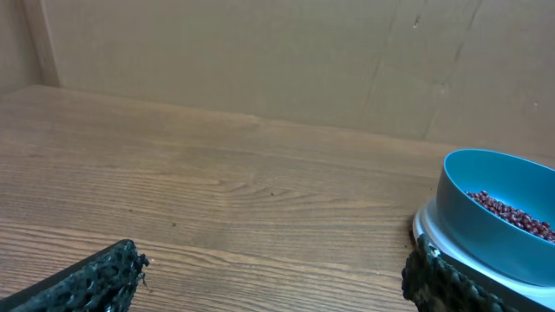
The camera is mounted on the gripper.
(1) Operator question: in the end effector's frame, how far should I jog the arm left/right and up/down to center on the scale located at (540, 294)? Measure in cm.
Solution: right by 24.7 cm and down by 15.9 cm
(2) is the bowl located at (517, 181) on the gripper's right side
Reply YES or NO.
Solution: YES
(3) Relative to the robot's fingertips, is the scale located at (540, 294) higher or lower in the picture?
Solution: lower
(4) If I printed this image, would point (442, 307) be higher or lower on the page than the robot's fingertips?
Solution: lower
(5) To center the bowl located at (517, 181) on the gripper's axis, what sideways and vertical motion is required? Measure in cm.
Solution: right by 29.5 cm and down by 10.7 cm
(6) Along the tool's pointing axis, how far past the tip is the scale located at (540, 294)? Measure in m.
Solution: 0.109 m
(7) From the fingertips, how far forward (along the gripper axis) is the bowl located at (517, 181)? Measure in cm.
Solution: 22.6 cm
